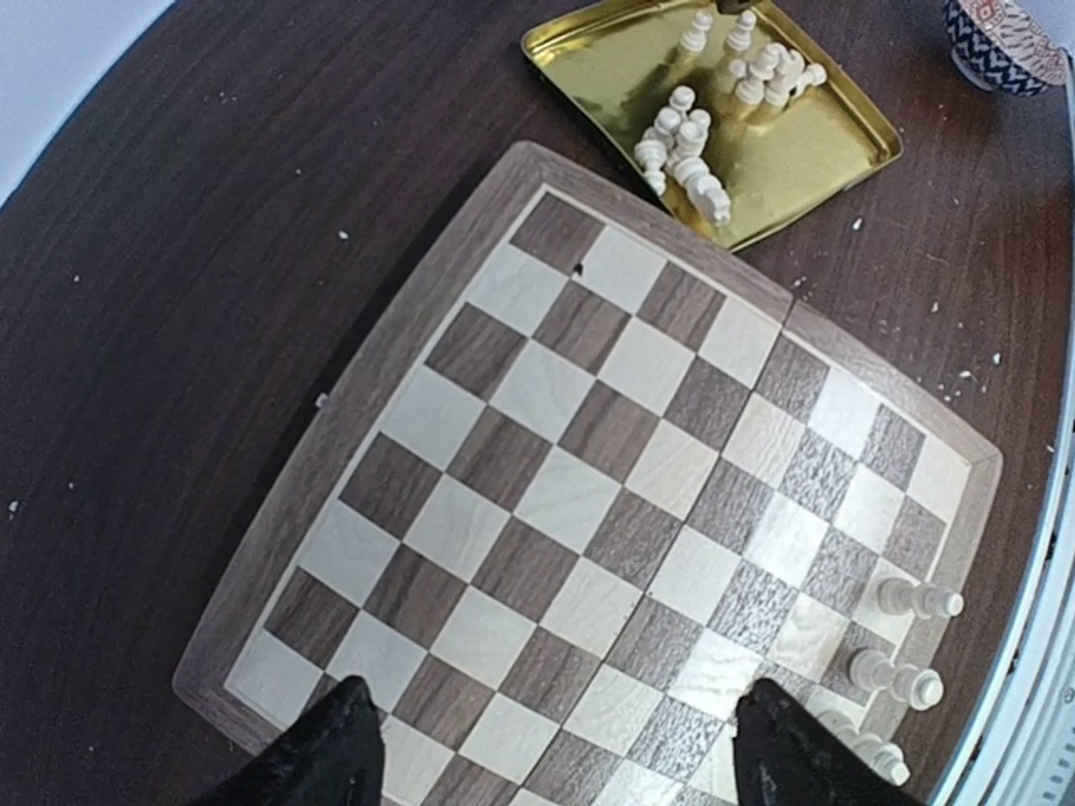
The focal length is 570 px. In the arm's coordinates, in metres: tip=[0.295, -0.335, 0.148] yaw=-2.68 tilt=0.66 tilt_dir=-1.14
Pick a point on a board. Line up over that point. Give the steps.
Board: pixel (602, 487)
Where the gripper would land: (550, 631)
Gap right in the image ~ 0.019 m
Gap up in the image ~ 0.054 m
Image right, in the arm's axes = (cos(yaw), sin(yaw)) = (cos(-2.68), sin(-2.68)) = (-0.895, -0.445)
Image up, in the arm's axes = (-sin(yaw), cos(yaw)) = (0.445, -0.895)
Move = gap right * image right + gap up * image up = 0.019 * (-0.895, -0.445) + 0.054 * (0.445, -0.895) = (0.007, -0.057) m
New position = tip + move = (0.295, -0.335) + (0.007, -0.057) = (0.302, -0.392) m
Length of the move = sqrt(0.007**2 + (-0.057)**2) = 0.057 m
Lined up already (within 0.02 m)? 0.057 >= 0.02, so no
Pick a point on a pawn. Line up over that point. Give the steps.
Pawn: pixel (928, 600)
Where the gripper would land: (550, 631)
Gap right in the image ~ 0.146 m
Gap up in the image ~ 0.006 m
Image right, in the arm's axes = (cos(yaw), sin(yaw)) = (cos(-2.68), sin(-2.68)) = (-0.895, -0.445)
Image up, in the arm's axes = (-sin(yaw), cos(yaw)) = (0.445, -0.895)
Move = gap right * image right + gap up * image up = 0.146 * (-0.895, -0.445) + 0.006 * (0.445, -0.895) = (-0.128, -0.070) m
New position = tip + move = (0.295, -0.335) + (-0.128, -0.070) = (0.167, -0.405) m
Length of the move = sqrt((-0.128)**2 + (-0.070)**2) = 0.146 m
Lined up already (within 0.02 m)? 0.146 >= 0.02, so no
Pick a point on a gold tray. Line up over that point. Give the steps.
Gold tray: pixel (610, 54)
Where the gripper would land: (550, 631)
Gap right in the image ~ 0.032 m
Gap up in the image ~ 0.305 m
Image right, in the arm's axes = (cos(yaw), sin(yaw)) = (cos(-2.68), sin(-2.68)) = (-0.895, -0.445)
Image up, in the arm's axes = (-sin(yaw), cos(yaw)) = (0.445, -0.895)
Move = gap right * image right + gap up * image up = 0.032 * (-0.895, -0.445) + 0.305 * (0.445, -0.895) = (0.107, -0.287) m
New position = tip + move = (0.295, -0.335) + (0.107, -0.287) = (0.402, -0.622) m
Length of the move = sqrt(0.107**2 + (-0.287)**2) = 0.306 m
Lined up already (within 0.02 m)? 0.306 >= 0.02, so no
